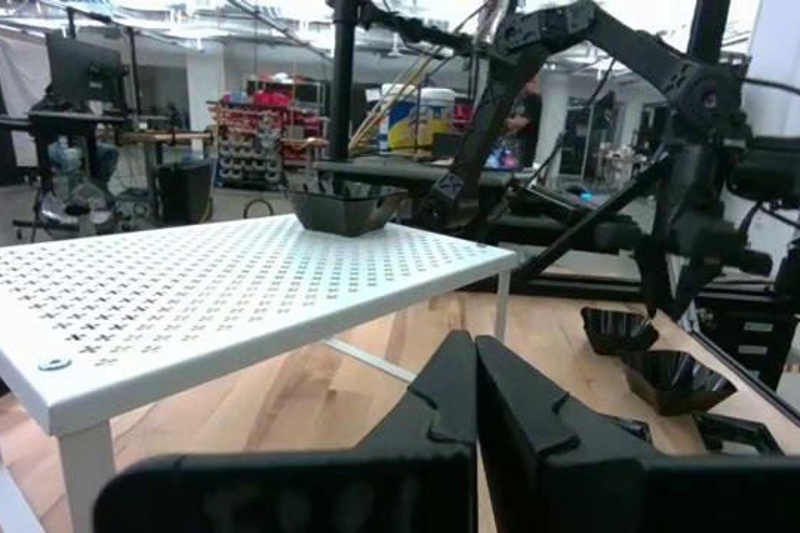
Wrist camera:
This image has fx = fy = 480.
What is the remaining forward travel for the fingers to reach the rack at pixel (x=225, y=282) in inches? Round it. Digits only.
=> 6
Does the rack at pixel (x=225, y=282) lie on the left-hand or right-hand side of the gripper?
=> left
